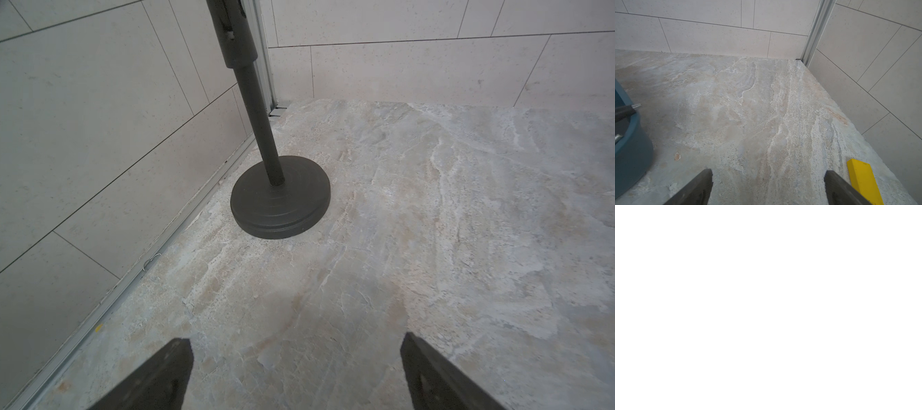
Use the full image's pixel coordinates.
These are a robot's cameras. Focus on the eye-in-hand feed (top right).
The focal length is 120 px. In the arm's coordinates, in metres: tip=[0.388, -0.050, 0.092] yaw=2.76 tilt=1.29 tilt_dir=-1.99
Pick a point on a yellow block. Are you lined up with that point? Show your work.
Yellow block: pixel (863, 178)
Where the gripper would land if lowered straight down: (759, 200)
Offset right in the picture ≈ 0.153 m
Offset up in the picture ≈ 0.028 m
Picture right, in the arm's axes = (cos(yaw), sin(yaw)) = (cos(2.76), sin(2.76)) = (-0.928, 0.372)
Picture up, in the arm's axes = (-sin(yaw), cos(yaw)) = (-0.372, -0.928)
Move = offset right · picture right + offset up · picture up = 0.153 · (-0.928, 0.372) + 0.028 · (-0.372, -0.928) = (-0.152, 0.031) m
Target = tip + move = (0.388, -0.050) + (-0.152, 0.031) = (0.236, -0.019) m
Length of the move = √((-0.152)² + 0.031²) = 0.155 m
Lined up (within 0.02 m)? 0.155 ≥ 0.02, so no
